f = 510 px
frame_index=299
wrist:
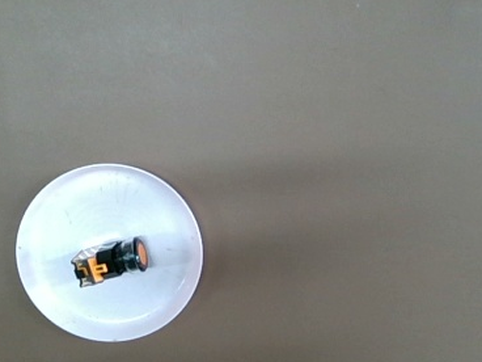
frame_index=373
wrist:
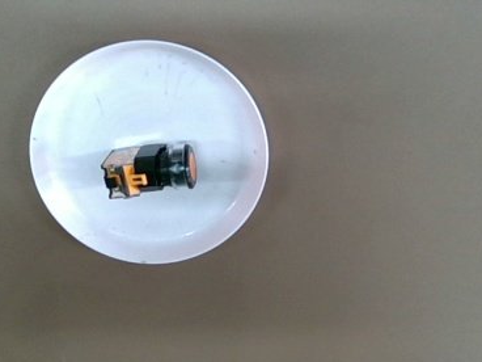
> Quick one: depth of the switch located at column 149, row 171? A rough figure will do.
375 mm
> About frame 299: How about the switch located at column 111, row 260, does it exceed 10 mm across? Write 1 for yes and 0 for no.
1
